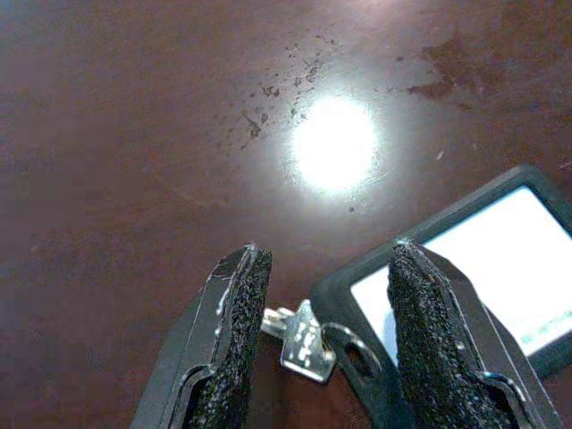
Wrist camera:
The point at (31, 412) sits 14.1 centimeters from the camera.
Along the camera's viewing axis, the point at (63, 116) is 18.5 centimeters out.
Measured from the camera, the farther of the point at (450, 325) and the point at (33, 262) is the point at (33, 262).
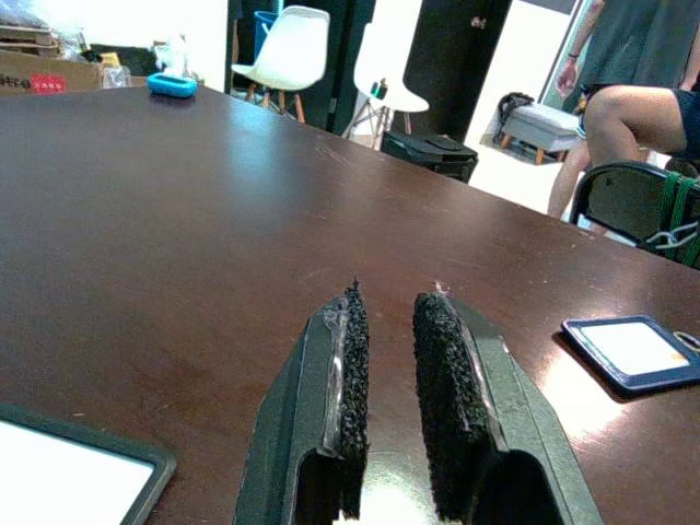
The point at (91, 218) sits 35.9 centimeters from the camera.
Along the camera's viewing axis, the point at (91, 278) is 29.4 centimeters out.
Measured from the camera, the farther of the point at (84, 242) and the point at (166, 423) is the point at (84, 242).
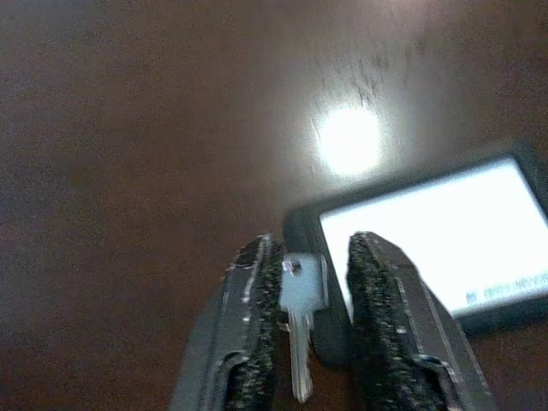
The point at (188, 25) sits 20.2 centimeters from the camera.
Along the camera's viewing axis, the point at (352, 87) is 16.2 centimeters out.
Measured from the camera, the farther of the point at (118, 127) and the point at (386, 94) is the point at (118, 127).
